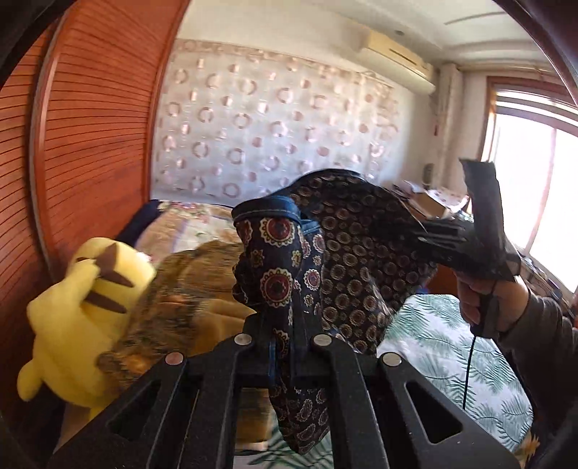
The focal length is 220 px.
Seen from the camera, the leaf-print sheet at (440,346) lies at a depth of twenty-nine centimetres.
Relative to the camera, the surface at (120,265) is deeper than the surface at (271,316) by twenty-six centimetres.
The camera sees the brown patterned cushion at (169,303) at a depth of twenty-three centimetres.
